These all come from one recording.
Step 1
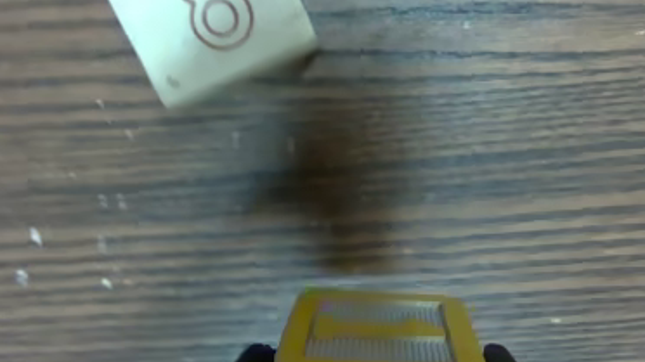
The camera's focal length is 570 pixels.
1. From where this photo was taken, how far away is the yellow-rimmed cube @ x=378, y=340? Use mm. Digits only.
84
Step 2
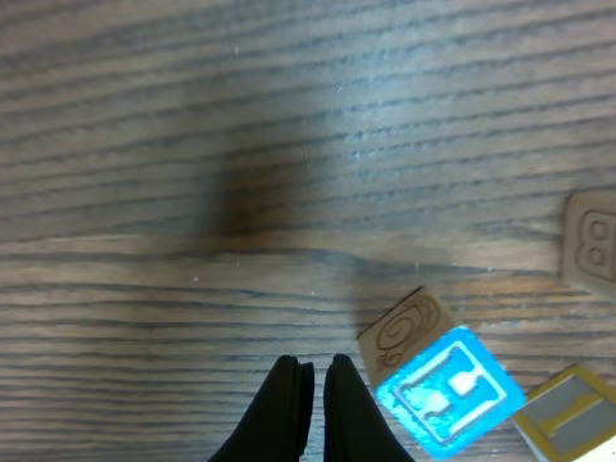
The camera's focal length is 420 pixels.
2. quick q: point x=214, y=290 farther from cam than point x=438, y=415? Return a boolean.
True
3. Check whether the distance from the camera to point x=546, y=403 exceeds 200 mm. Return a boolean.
False
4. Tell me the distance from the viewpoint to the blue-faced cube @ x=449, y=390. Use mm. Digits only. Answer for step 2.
108
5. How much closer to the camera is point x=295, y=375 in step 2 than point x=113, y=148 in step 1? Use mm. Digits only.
55
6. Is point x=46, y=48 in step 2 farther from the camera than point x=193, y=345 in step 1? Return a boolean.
False
